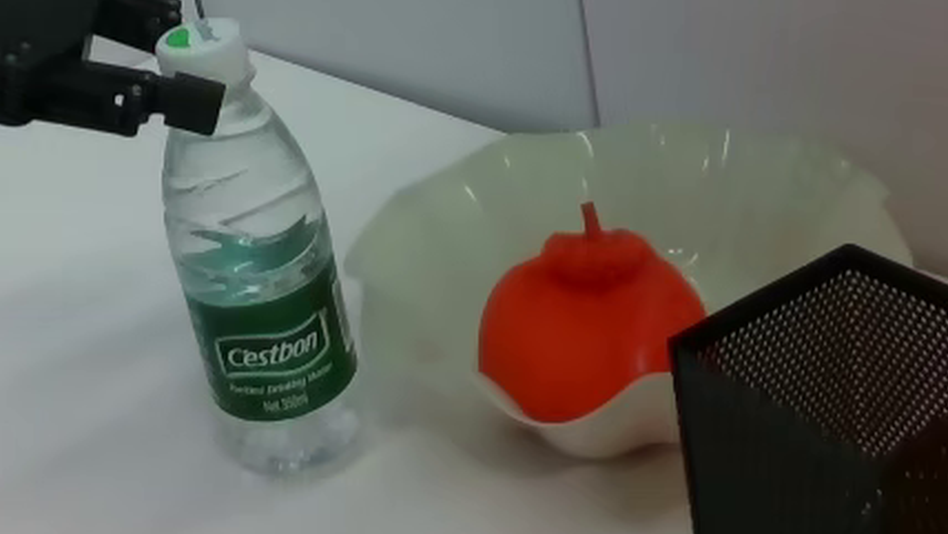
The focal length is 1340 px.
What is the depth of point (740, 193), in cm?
59.4
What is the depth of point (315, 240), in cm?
49.6
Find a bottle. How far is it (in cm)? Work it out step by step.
Pixel: (258, 300)
Endpoints: (199, 23), (301, 463)
Size in pixels = √((301 − 199)² + (463 − 23)²) = 452 px
Real size ≈ 16.8 cm
Depth = focal length × real size ÷ size in pixels = 1340 × 16.8 ÷ 452 = 49.8 cm
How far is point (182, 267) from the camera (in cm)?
49.0
